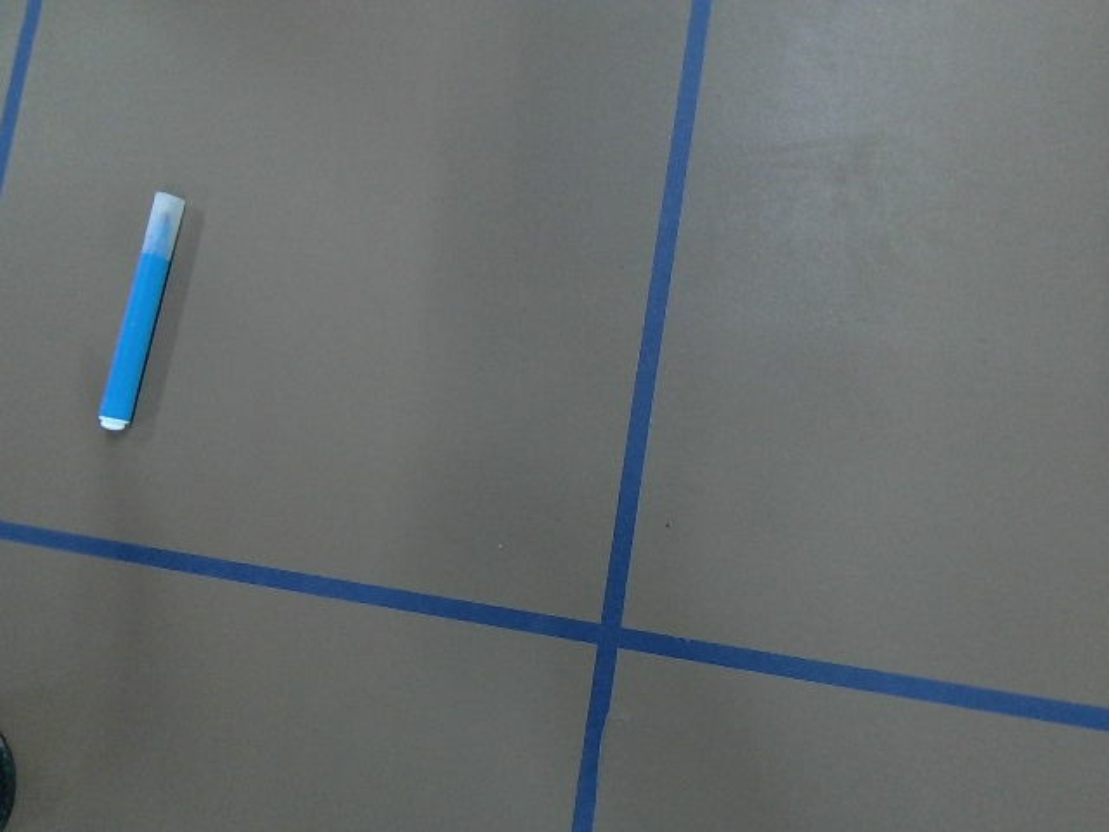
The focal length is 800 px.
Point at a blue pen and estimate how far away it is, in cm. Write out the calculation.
Position in the image: (136, 333)
Opposite edges: (112, 428), (170, 194)
Span in the image = √((170 - 112)² + (428 - 194)²) = 241 px
Real span ≈ 13.3 cm
Distance = focal length · real span / span in the image = 800 · 13.3 / 241 = 44.1 cm
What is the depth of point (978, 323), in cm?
38.3
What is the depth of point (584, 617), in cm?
39.5
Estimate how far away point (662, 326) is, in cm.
40.5
